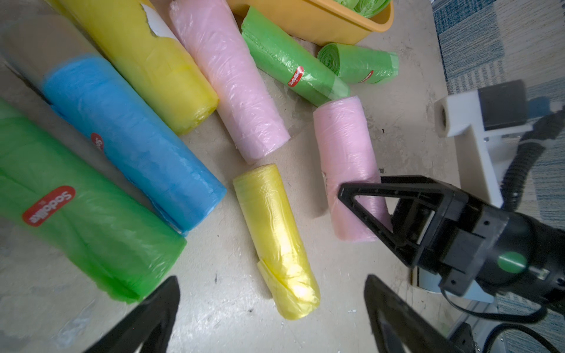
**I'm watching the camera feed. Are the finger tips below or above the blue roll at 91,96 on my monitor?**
Below.

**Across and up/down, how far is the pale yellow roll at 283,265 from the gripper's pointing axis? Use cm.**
Right 0.9 centimetres / down 5.8 centimetres.

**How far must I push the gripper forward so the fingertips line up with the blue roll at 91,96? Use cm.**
Around 6.2 centimetres.

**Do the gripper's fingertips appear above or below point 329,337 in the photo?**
Above.

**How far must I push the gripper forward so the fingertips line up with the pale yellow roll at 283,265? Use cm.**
Around 5.6 centimetres.

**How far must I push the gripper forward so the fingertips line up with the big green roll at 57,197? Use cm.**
Around 2.7 centimetres.

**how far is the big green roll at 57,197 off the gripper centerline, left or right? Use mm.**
Left 116 millimetres.

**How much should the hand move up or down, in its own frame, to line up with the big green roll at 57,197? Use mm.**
Up 28 millimetres.

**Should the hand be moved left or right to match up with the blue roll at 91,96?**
Left.

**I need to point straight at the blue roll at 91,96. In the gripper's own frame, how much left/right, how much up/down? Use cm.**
Left 10.9 centimetres / up 7.2 centimetres.

